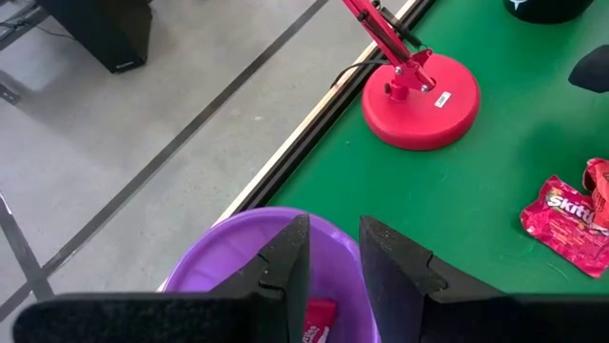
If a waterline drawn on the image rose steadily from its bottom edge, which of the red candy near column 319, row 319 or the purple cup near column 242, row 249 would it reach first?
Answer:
The red candy
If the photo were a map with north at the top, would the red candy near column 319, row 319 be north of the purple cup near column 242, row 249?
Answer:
No
